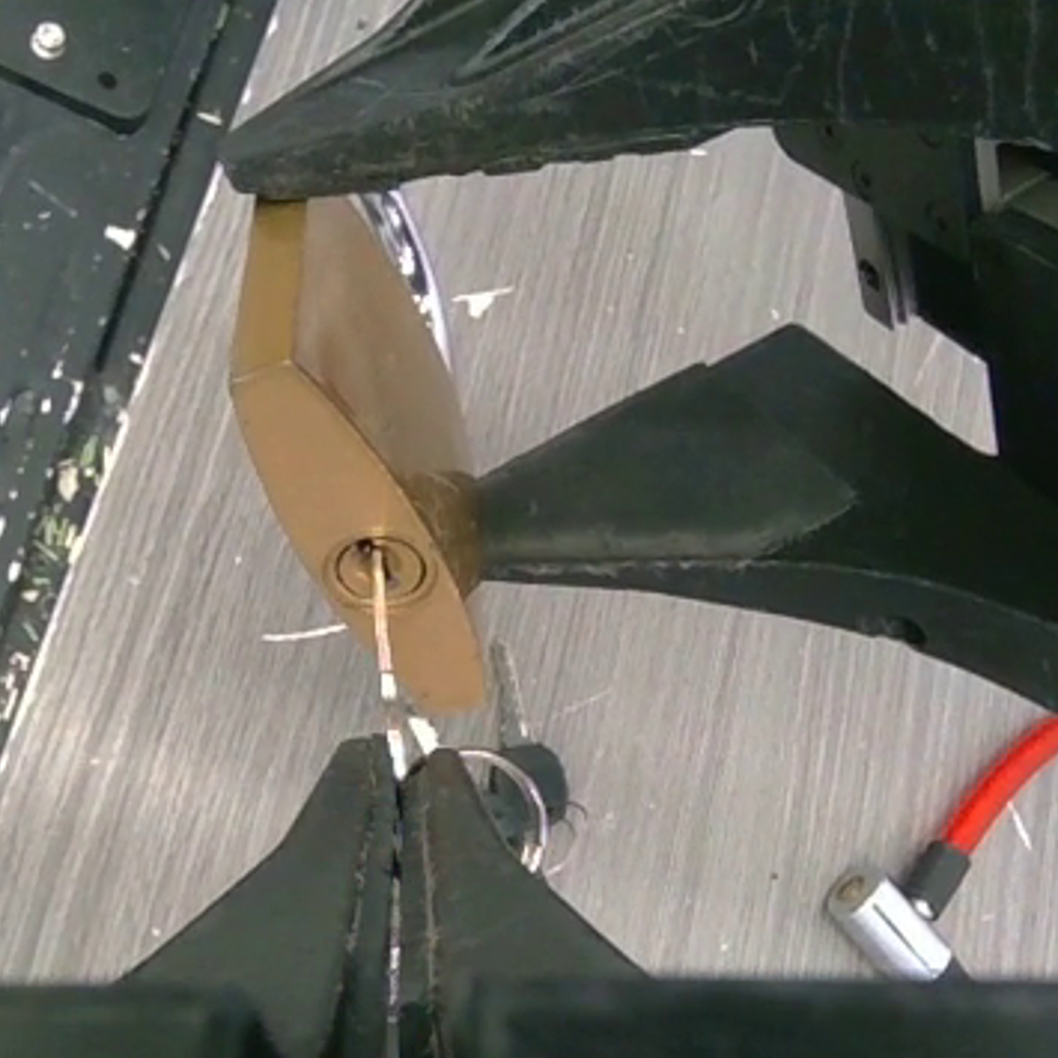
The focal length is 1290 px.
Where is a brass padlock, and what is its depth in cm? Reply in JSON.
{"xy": [344, 377], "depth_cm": 16.3}
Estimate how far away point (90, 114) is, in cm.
40.9
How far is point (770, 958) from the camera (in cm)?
45.6
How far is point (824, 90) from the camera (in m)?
0.129
